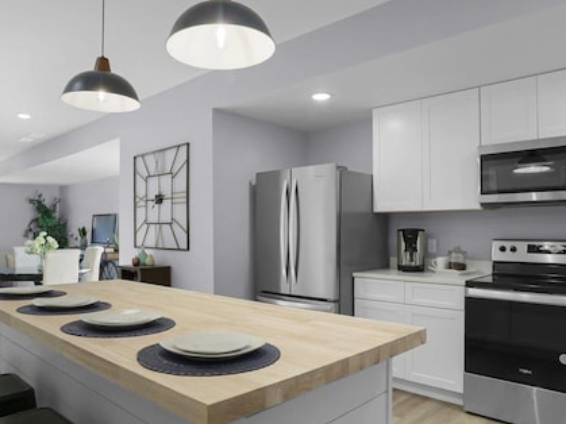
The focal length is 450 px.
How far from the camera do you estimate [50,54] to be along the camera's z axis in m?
3.45

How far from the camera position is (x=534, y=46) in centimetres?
254

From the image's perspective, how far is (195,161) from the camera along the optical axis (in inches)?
155

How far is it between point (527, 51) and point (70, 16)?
276cm

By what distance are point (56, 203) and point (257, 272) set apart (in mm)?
8073

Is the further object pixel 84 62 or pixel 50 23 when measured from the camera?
pixel 84 62

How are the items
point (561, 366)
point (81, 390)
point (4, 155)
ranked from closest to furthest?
1. point (81, 390)
2. point (561, 366)
3. point (4, 155)

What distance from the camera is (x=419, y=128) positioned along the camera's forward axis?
3.47m

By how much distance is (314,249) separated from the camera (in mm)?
3487

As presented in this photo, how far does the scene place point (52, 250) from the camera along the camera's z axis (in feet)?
15.7

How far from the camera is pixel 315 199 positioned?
11.4ft

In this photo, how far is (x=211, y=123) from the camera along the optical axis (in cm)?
379

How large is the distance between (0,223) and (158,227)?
7035 millimetres

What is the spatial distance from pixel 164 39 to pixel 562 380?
3.37 m

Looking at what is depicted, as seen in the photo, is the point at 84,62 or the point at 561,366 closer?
the point at 561,366

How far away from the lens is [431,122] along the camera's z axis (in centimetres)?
340

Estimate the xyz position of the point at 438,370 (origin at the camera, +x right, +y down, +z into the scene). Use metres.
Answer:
(1.09, 1.12, 3.11)

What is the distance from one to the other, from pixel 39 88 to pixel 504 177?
13.4 ft

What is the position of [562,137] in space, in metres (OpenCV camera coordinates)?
(1.69, -0.45, 2.79)

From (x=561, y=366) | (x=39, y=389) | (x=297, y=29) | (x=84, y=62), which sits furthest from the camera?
(x=84, y=62)

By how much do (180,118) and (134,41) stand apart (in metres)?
0.96

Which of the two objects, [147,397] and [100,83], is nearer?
[147,397]

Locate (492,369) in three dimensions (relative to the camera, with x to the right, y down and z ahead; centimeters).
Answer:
(132, 100, 282)
